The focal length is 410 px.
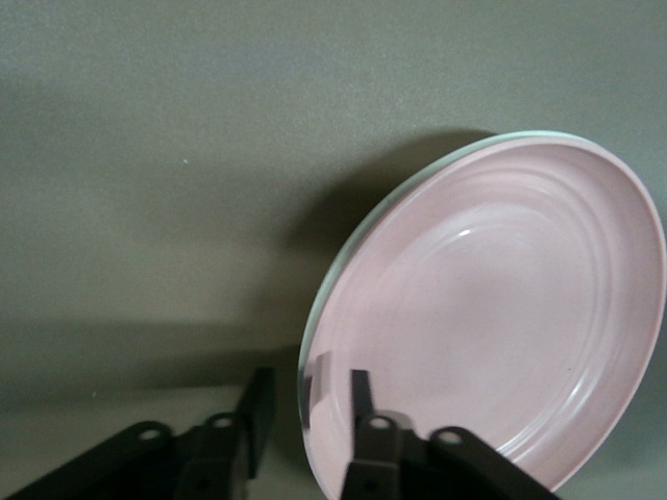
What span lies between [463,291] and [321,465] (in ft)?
0.303

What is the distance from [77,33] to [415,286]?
0.142 m

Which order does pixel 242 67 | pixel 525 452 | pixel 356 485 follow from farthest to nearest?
pixel 525 452 > pixel 242 67 > pixel 356 485

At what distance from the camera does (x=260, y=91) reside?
142 mm

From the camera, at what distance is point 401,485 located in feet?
0.352

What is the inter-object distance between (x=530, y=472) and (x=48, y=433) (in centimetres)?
22.5

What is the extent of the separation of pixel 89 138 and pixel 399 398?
15.5 centimetres

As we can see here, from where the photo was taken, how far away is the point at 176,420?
0.167m

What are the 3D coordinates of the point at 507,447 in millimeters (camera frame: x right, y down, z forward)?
(88, 100, 208)

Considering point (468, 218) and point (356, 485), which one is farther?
point (468, 218)

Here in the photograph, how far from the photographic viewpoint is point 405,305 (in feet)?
0.541

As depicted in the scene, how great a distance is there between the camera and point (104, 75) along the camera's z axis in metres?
0.126

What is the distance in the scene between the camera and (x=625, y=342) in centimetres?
20.7

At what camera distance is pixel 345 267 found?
147 mm

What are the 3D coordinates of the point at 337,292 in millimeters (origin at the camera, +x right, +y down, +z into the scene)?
(0, 14, 147)

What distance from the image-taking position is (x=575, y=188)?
0.172 m

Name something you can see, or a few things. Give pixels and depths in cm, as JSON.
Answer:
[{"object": "pale pink plate", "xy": [499, 313], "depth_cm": 18.3}]

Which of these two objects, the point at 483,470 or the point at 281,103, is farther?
the point at 281,103
